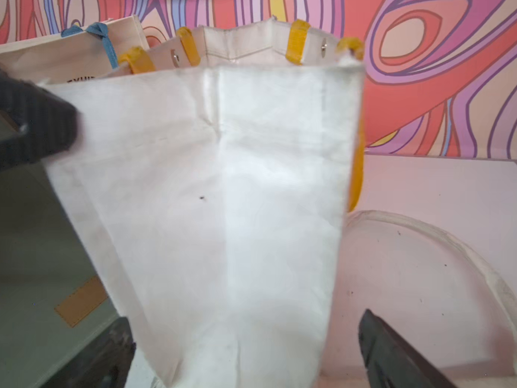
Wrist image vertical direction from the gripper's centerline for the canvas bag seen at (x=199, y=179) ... Up.
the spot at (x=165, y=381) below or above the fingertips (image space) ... Below.
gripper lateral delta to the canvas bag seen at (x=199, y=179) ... Left: 2.6cm.
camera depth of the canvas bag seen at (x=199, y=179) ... 12.2cm.
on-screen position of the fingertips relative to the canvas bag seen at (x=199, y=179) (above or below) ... Below.
